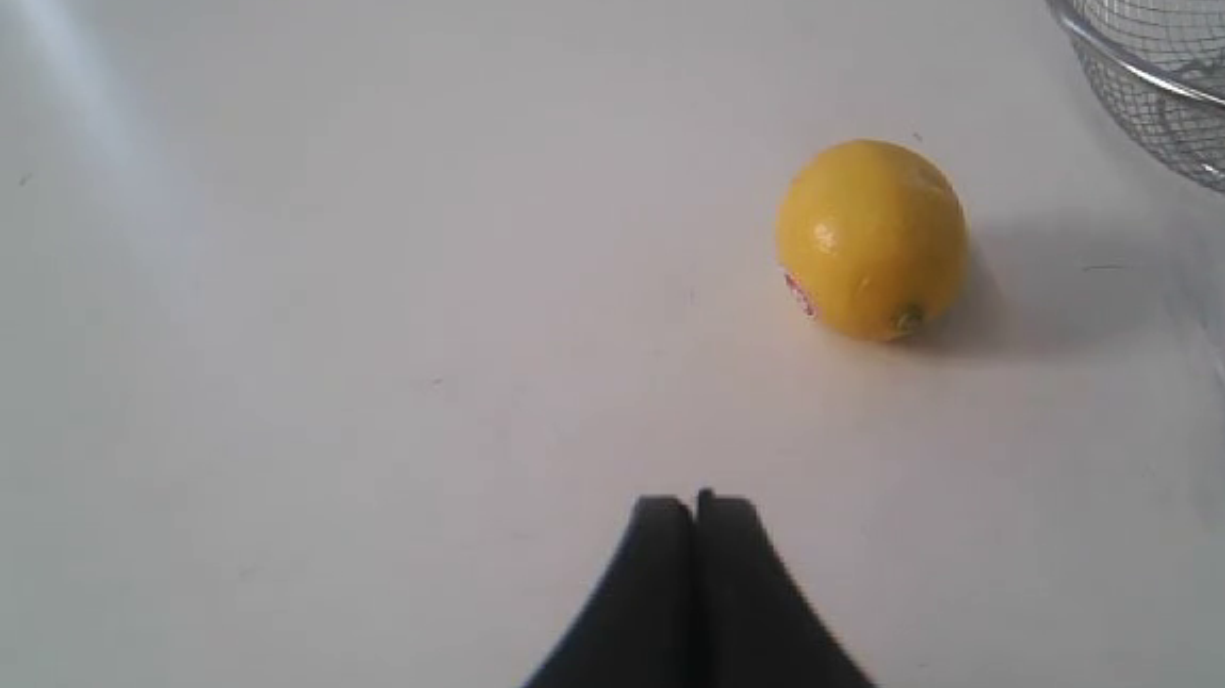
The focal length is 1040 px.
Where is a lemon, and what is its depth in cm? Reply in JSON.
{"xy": [870, 239], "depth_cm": 28.9}
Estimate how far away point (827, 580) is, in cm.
26.0
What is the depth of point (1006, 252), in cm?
34.8
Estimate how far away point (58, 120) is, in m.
0.467
